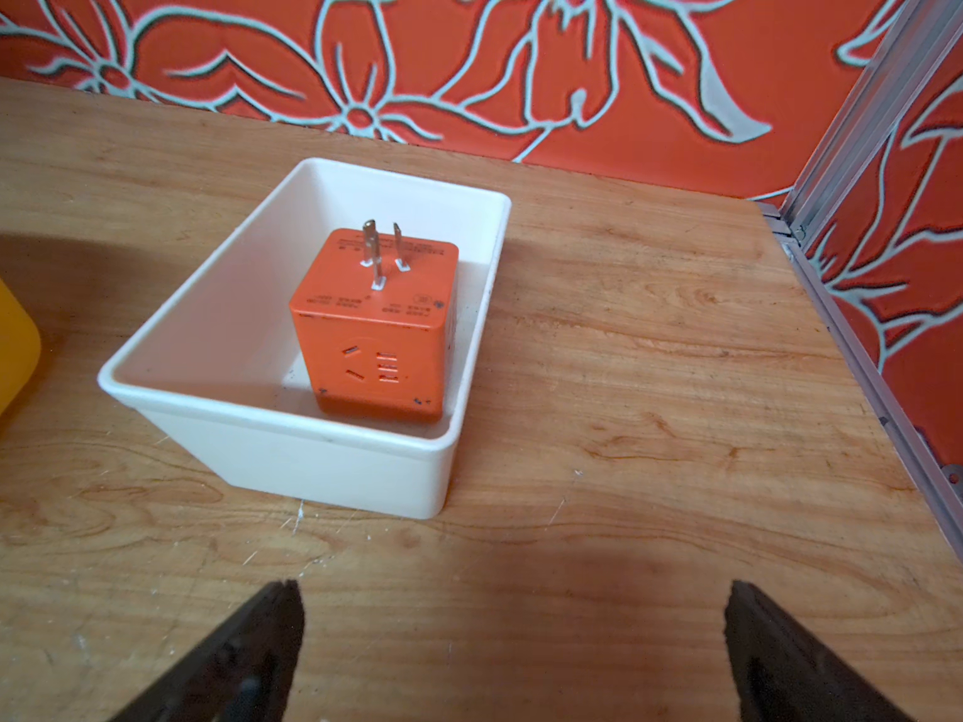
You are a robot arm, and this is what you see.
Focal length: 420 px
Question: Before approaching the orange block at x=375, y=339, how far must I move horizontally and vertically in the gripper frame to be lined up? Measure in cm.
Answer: left 5.9, then up 2.3

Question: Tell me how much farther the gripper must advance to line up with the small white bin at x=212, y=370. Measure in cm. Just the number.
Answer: 8.3

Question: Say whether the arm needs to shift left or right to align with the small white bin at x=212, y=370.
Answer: left

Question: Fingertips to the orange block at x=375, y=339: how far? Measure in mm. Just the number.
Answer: 111

